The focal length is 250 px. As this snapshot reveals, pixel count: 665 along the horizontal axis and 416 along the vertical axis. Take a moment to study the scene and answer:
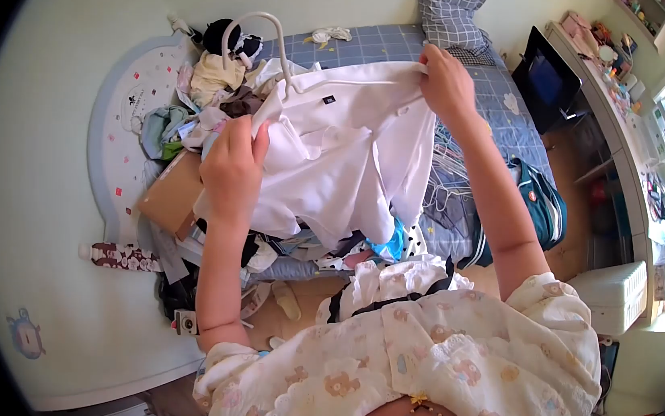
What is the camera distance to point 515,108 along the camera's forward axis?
106.8 centimetres

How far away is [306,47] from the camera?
1.343 metres

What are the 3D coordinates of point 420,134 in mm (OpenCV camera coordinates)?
(169, -143, 444)

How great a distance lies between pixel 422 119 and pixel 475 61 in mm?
1294

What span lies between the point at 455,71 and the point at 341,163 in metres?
0.249

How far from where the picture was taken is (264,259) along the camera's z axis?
39.43 inches

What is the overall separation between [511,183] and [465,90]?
0.144 metres

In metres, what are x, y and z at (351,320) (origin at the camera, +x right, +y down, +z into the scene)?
(0.027, 0.172, 0.350)

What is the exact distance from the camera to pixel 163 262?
0.969 metres

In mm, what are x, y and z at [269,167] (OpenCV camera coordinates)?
(-83, -52, 316)

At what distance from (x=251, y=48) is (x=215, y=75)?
0.316 meters

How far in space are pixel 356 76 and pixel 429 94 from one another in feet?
0.342

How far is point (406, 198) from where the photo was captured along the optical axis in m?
0.744

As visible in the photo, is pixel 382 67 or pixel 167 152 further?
pixel 167 152

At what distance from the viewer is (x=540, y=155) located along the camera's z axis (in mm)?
970

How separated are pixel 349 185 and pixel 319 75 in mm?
279

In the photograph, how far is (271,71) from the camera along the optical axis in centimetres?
123.5

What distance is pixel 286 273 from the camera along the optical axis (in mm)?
1034

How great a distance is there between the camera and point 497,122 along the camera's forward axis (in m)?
1.034
